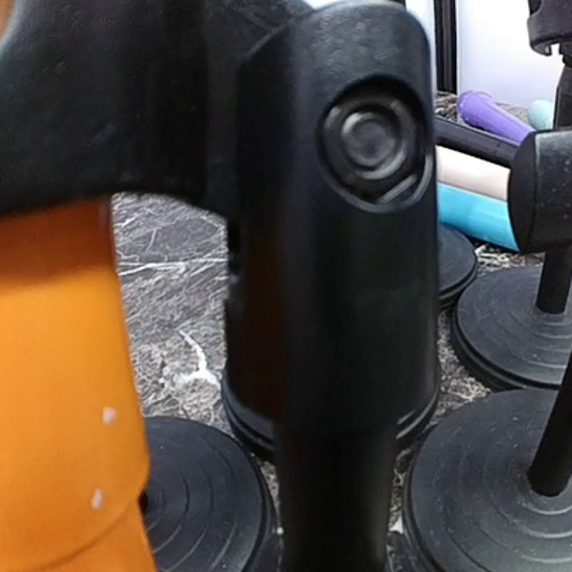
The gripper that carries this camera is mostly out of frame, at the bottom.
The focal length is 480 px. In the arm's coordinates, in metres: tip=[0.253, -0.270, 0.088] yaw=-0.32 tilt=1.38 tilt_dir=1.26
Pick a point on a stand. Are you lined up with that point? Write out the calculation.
Stand: pixel (534, 498)
Spot straight below the gripper: (334, 553)
Error right in the picture ≈ 0.071 m
Error up in the picture ≈ 0.041 m
Picture right, in the arm's axes = (cos(yaw), sin(yaw)) = (cos(-0.32), sin(-0.32)) = (0.949, -0.315)
Picture up, in the arm's axes = (-sin(yaw), cos(yaw)) = (0.315, 0.949)
Move = error right * picture right + error up * picture up = 0.071 * (0.949, -0.315) + 0.041 * (0.315, 0.949) = (0.080, 0.017) m
Goal = tip + move = (0.253, -0.270) + (0.080, 0.017) = (0.333, -0.253) m
Length of the move = sqrt(0.080^2 + 0.017^2) = 0.082 m
Lined up (within 0.02 m)? 0.082 >= 0.02, so no
